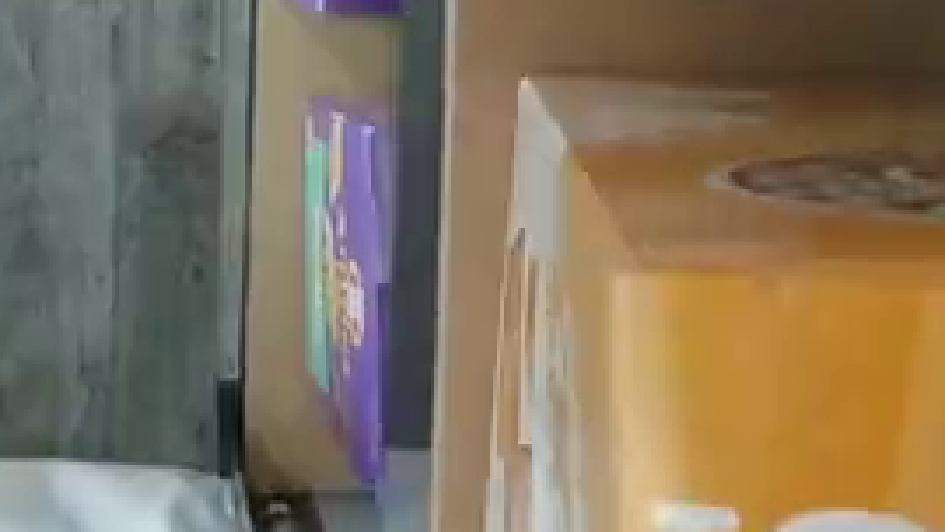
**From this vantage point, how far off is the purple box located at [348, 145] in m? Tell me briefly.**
Its depth is about 0.823 meters.

